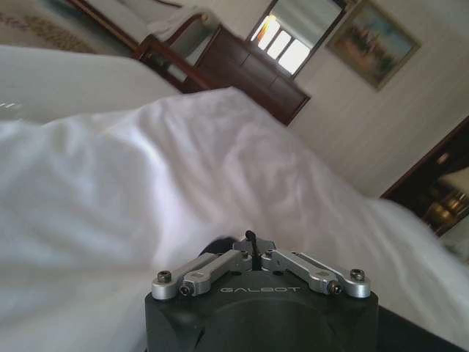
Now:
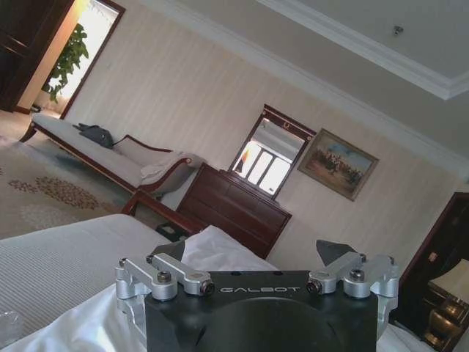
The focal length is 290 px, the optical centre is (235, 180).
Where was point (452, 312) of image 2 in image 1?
[454, 205]
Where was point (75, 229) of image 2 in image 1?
[81, 58]
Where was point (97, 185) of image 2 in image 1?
[97, 39]
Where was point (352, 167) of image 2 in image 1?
[387, 51]
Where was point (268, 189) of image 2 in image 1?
[287, 68]
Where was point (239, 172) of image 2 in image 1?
[258, 45]
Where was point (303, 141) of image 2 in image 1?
[339, 10]
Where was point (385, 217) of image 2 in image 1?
[408, 112]
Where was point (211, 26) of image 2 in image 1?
out of view
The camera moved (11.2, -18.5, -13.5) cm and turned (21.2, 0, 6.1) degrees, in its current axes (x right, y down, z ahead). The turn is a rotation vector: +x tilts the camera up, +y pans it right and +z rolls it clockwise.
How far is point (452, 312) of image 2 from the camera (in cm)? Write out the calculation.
Match in image 1: (454, 205)
Lens distortion: small
Without the rotation = (454, 205) rotated by (-21.2, 0, -6.1) degrees = (482, 295)
Disparity in x = 482 - 452 = 30 px
Pixels from centre = 482 - 235 = 247 px
Depth = (focal length * move right - pixels from centre * move ahead) / disparity = (290 * 11.2 - 247 * (-13.5)) / 30 = (3248 - (-3334.5)) / 30 = 6582.5 / 30 = 219.4 cm
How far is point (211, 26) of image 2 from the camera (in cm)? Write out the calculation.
Match in image 1: out of view, so can't triangulate
Depth ≈ 371.3 cm
